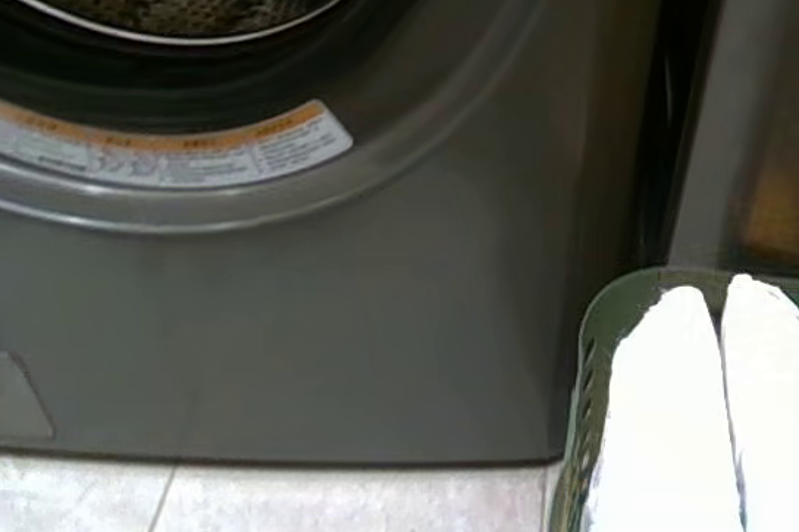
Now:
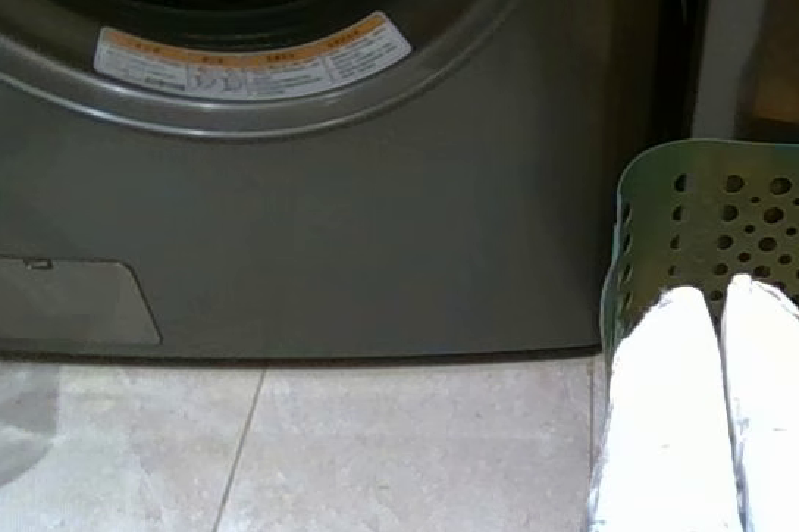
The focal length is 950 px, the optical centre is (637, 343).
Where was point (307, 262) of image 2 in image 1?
[224, 363]
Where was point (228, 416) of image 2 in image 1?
[127, 524]
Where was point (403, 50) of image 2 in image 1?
[343, 144]
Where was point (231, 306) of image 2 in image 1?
[136, 403]
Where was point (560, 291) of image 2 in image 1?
[514, 407]
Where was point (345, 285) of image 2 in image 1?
[268, 388]
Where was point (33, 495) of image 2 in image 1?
out of view
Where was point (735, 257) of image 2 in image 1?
hidden
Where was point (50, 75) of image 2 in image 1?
out of view
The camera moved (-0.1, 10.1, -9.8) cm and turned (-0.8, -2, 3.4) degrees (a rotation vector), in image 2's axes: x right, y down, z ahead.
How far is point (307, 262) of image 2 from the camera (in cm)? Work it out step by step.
In image 1: (224, 363)
Lens distortion: small
Corrected for the turn = (224, 363) rotated by (0.8, 2, -3.4) degrees = (264, 373)
Disparity in y = 373 - 262 = 111 px
Pixels from centre = 373 - 343 = 30 px
Depth = (focal length · move down - pixels from centre · move ahead) / disparity = (950 · 10.1 - 30 · (-9.8)) / 111 = (9595 - (-294)) / 111 = 9889 / 111 = 89.1 cm
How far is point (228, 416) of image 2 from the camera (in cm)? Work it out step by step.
In image 1: (127, 524)
Lens distortion: small
Corrected for the turn = (127, 524) rotated by (0.8, 2, -3.4) degrees = (181, 536)
Disparity in y = 536 - 416 = 120 px
Pixels from centre = 536 - 343 = 193 px
Depth = (focal length · move down - pixels from centre · move ahead) / disparity = (950 · 10.1 - 193 · (-9.8)) / 120 = (9595 - (-1891.4)) / 120 = 11486.4 / 120 = 95.7 cm
